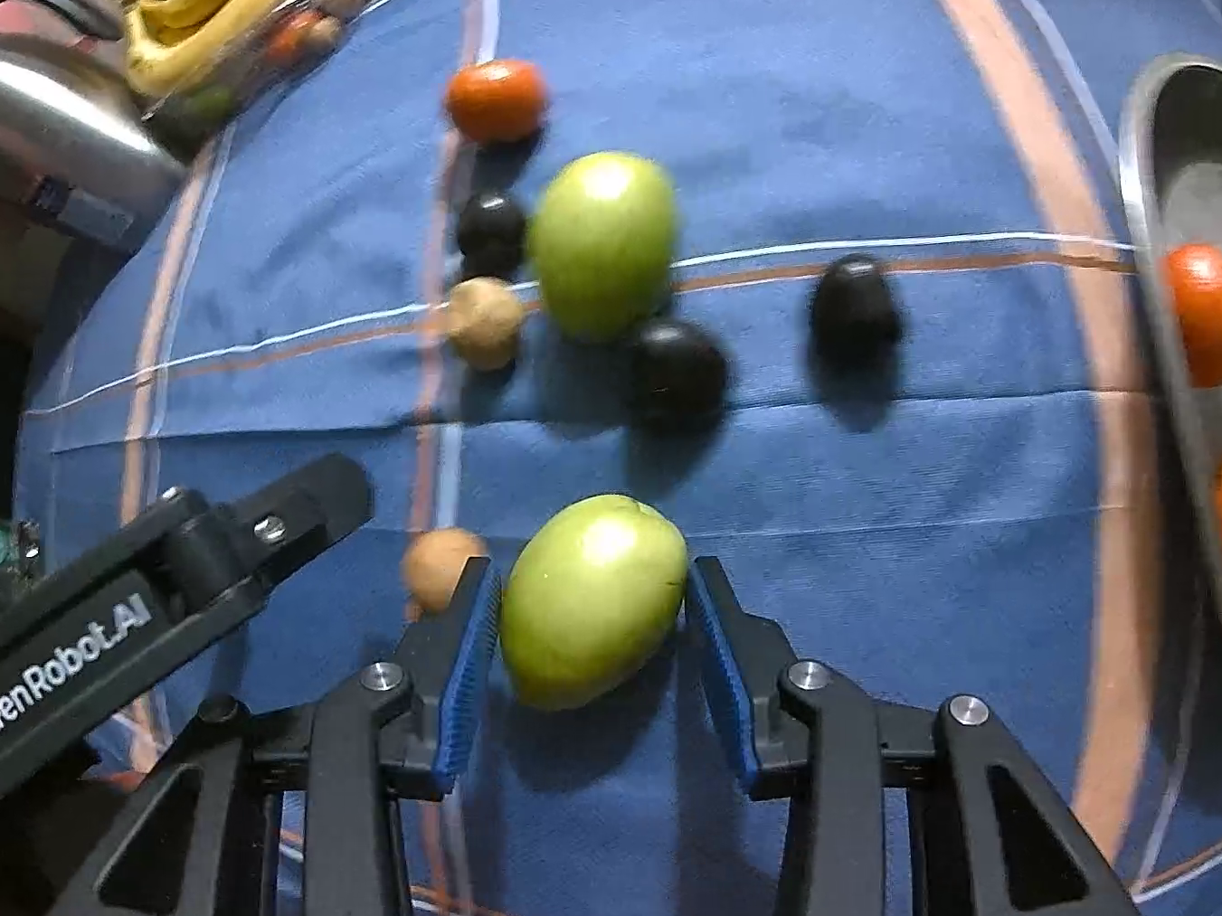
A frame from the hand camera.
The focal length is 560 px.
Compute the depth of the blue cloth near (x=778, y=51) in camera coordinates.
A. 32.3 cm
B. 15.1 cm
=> B.
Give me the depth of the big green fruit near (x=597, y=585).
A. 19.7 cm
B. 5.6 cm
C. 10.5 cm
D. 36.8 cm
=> C.
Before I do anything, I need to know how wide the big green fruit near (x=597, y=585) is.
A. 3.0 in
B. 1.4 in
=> B.
